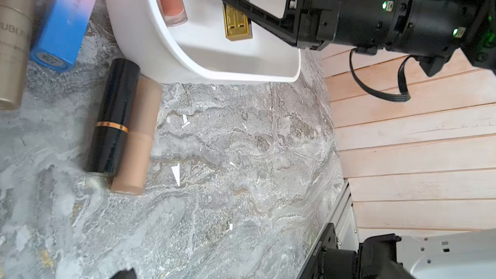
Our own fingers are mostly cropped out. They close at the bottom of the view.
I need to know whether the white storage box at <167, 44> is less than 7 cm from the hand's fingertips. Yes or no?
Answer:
no
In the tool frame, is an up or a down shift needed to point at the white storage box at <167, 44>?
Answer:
up
